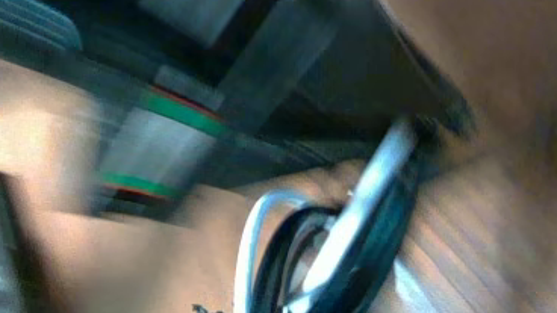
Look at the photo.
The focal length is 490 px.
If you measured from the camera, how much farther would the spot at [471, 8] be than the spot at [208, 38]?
roughly 132 mm

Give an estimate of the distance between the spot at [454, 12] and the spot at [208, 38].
roughly 169 mm

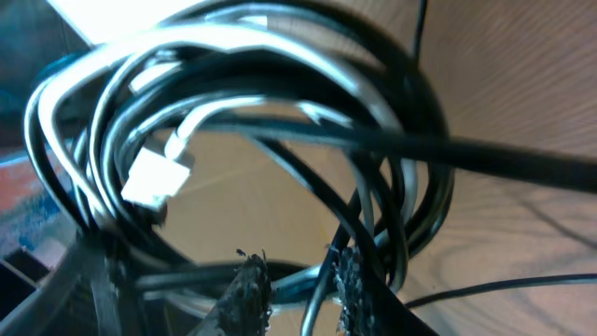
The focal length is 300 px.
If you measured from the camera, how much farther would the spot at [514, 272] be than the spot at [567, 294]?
roughly 36 mm

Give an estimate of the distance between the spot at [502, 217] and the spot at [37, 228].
roughly 1079 mm

